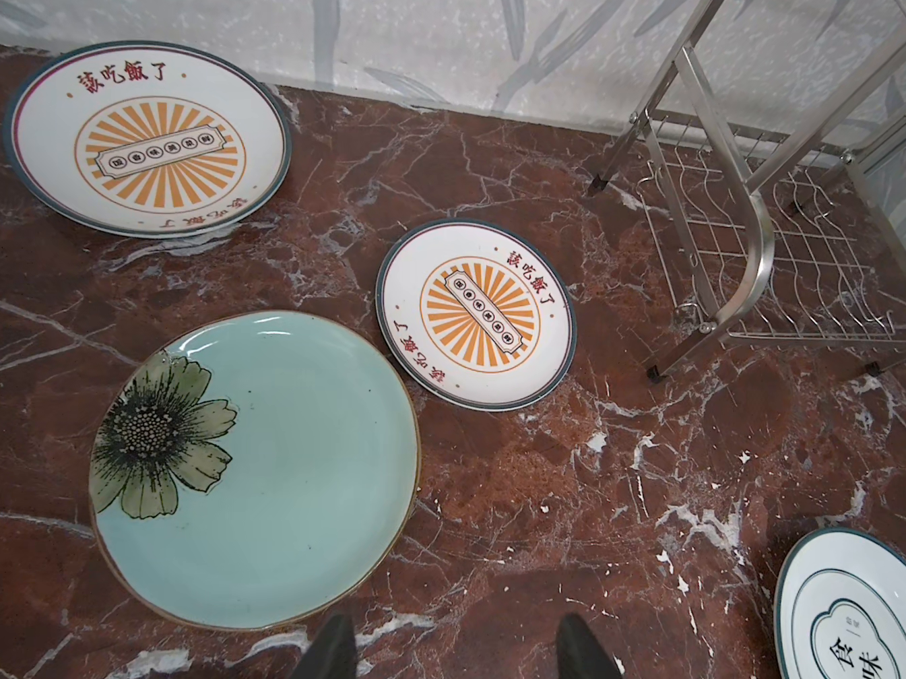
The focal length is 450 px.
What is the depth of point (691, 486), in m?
0.406
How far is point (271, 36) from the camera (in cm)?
45.1
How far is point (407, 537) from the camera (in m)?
0.322
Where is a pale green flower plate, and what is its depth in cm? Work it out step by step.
Pixel: (257, 454)
Opposite edges: (203, 327), (305, 614)
Apparent span = √((305 - 203)² + (614 - 327)²) = 305 px
Real span ≈ 19.2 cm
Depth = focal length × real span / apparent span = 450 × 19.2 / 305 = 28.3 cm
